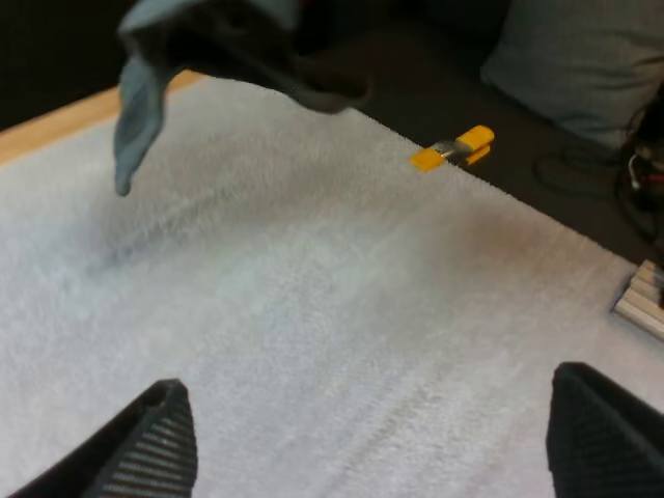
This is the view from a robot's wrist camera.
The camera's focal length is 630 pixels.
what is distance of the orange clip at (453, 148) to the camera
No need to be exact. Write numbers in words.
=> six hundred eighty-eight millimetres
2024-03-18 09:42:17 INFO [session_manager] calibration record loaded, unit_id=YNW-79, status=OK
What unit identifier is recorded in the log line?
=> The recorded unit identifier is YNW-79.
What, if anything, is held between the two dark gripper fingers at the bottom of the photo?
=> Nothing.
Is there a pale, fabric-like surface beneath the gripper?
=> Yes, there is.
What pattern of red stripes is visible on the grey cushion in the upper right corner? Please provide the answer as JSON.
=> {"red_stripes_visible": false, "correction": "The cushion in the upper right corner appears plain grey, with no red stripes."}
